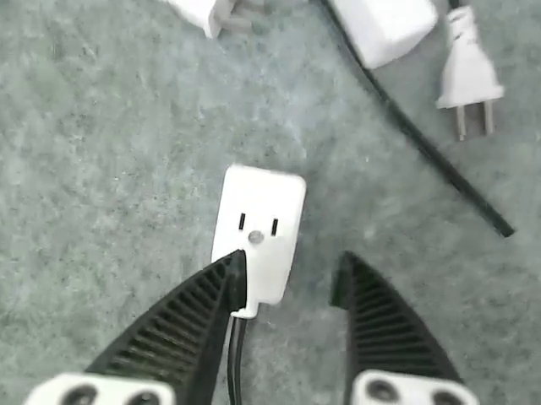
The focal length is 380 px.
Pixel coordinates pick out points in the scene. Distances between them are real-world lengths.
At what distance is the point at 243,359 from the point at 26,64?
151 mm

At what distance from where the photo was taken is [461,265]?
0.169m

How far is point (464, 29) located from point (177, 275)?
0.514ft

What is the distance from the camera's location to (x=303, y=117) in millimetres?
164

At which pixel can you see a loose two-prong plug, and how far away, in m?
(466,76), 0.158 m

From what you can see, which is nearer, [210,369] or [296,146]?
[210,369]

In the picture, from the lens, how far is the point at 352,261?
4.88 inches

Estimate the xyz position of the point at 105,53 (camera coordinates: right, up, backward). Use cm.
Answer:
(-7.2, 6.2, -15.8)

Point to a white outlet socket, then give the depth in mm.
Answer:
(257, 233), 147 mm

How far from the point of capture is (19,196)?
153mm

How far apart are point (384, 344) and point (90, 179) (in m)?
0.128

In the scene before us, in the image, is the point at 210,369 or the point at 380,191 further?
the point at 380,191

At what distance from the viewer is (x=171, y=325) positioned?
0.092 m

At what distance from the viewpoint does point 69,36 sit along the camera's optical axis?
0.157 metres

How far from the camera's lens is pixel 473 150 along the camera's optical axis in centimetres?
17.1

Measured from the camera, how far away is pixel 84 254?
15.4 cm

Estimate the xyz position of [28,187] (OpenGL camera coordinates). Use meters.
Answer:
(-0.100, 0.006, -0.153)

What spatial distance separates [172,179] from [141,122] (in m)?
0.027

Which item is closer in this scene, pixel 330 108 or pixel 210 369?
pixel 210 369

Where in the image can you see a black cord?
(422, 144)
